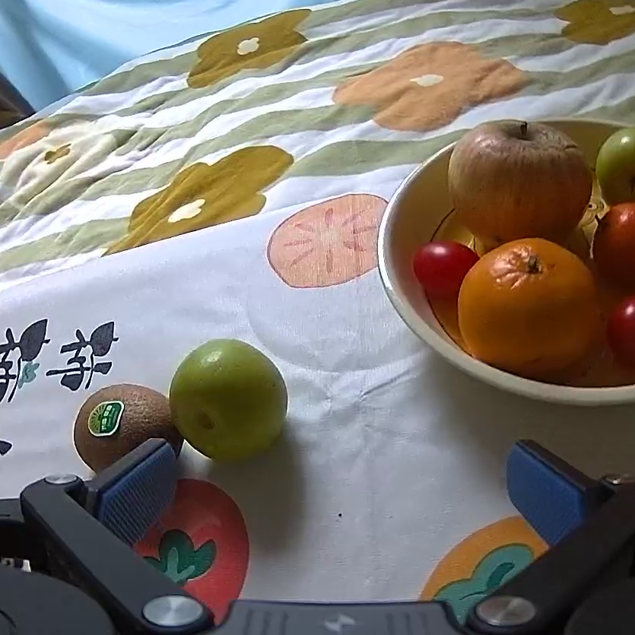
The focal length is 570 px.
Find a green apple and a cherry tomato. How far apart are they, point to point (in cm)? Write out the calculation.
Green apple: at (225, 392), depth ≈ 23.0 cm
Cherry tomato: at (441, 265), depth ≈ 26.9 cm
Offset across the image ≈ 11.1 cm
Depth offset = 26.9 − 23.0 = 3.9 cm
Total distance = √(offset across the image² + depth offset²) = √(11.1² + 3.9²) = 11.8 cm
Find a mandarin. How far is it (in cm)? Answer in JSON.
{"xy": [529, 303], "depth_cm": 21.0}
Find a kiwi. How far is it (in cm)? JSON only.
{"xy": [120, 416], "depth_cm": 24.3}
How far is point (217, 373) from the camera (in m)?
0.233
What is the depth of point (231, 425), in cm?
23.1
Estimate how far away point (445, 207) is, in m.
0.319
